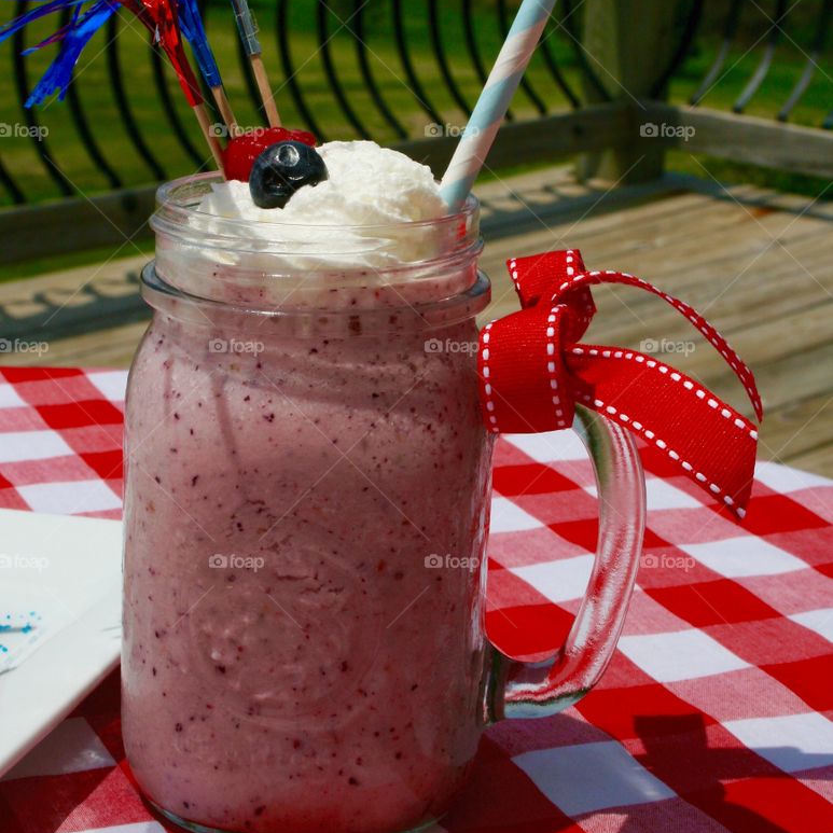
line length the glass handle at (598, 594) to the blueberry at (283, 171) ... 12 cm
